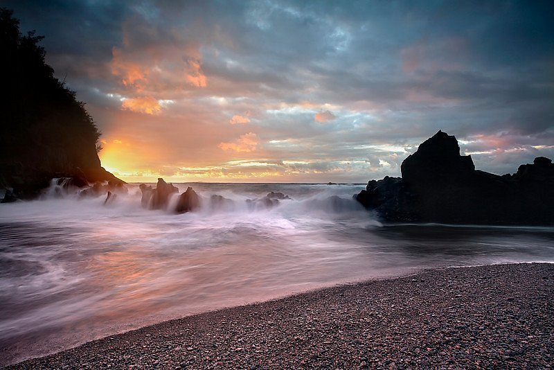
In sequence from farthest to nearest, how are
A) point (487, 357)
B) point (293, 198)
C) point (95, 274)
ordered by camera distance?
point (293, 198) > point (95, 274) > point (487, 357)

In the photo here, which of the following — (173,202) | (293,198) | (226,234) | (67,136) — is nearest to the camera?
(226,234)

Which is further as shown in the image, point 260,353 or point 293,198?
point 293,198

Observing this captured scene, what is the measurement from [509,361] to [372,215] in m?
21.8

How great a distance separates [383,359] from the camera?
136 inches

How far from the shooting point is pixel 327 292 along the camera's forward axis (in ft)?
21.0

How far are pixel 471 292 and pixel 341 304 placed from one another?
9.22 feet

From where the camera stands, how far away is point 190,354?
153 inches

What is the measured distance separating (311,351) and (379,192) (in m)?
23.7

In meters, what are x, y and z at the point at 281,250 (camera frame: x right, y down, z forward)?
(0.21, 2.99, 12.92)

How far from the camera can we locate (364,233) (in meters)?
18.1

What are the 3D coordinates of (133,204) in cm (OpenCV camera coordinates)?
(-1498, 199, 2945)

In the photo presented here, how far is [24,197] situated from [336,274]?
117 ft

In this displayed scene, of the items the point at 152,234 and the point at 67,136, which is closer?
the point at 152,234

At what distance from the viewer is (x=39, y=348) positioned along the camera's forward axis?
15.4 feet

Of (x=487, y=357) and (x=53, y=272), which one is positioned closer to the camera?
(x=487, y=357)

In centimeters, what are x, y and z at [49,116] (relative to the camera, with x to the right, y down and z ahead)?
(-3495, -1059, 4341)

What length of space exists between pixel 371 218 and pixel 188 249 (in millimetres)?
16267

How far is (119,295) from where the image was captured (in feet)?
23.4

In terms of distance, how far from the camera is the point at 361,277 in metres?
7.95

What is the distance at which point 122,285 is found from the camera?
7930 millimetres

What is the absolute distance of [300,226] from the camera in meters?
21.0

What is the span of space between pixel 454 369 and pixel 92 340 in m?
5.37
